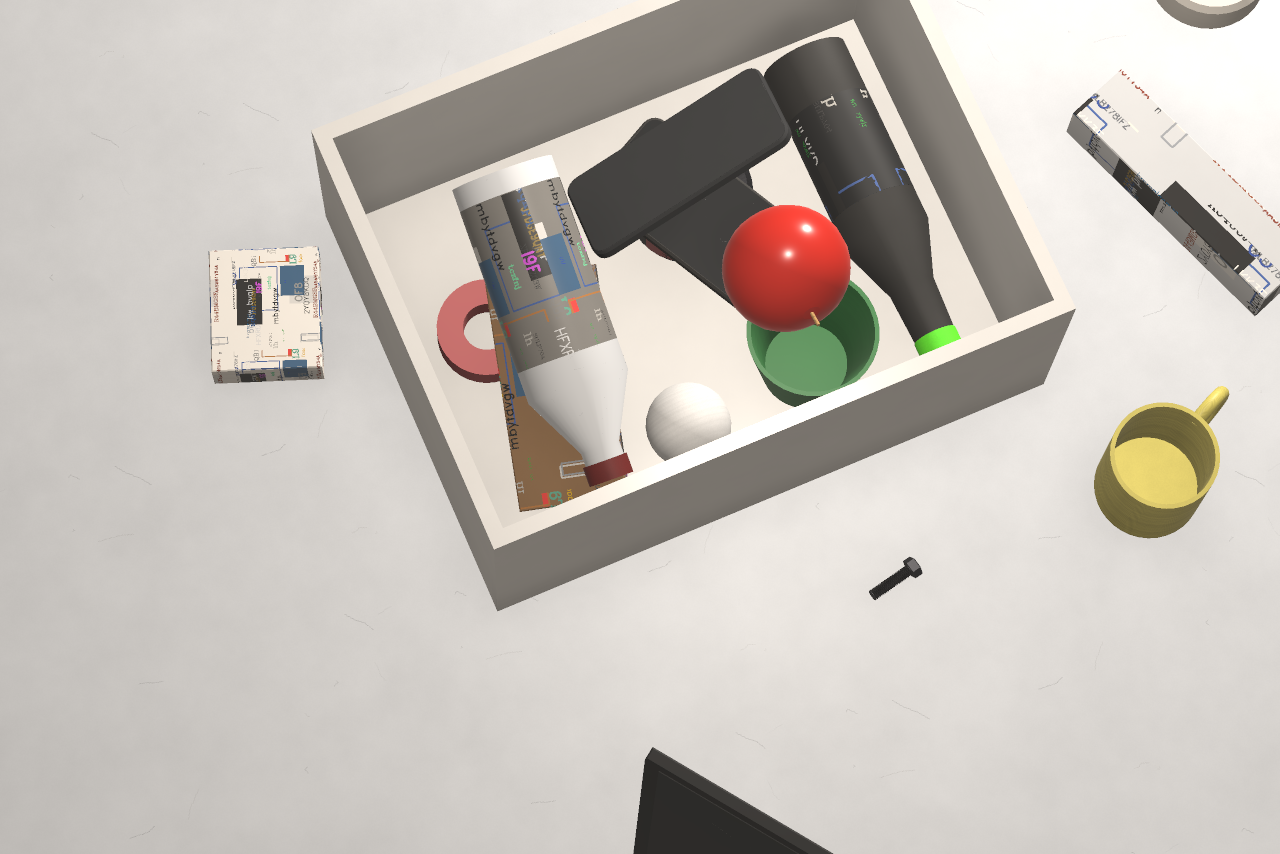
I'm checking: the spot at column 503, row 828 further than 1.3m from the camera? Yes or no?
Yes
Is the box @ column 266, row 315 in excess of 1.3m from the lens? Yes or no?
Yes
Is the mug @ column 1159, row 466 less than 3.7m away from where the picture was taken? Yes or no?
Yes
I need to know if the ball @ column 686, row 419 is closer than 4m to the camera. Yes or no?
Yes
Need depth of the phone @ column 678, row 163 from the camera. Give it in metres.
2.54m
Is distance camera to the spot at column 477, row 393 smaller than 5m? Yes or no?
Yes
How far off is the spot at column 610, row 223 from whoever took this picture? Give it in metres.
2.54m
